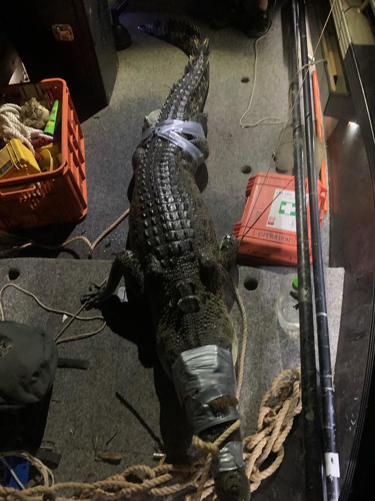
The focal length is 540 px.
> camera to the plastic bottle @ x=288, y=304 distance pls
Give it in metres.
1.82 m
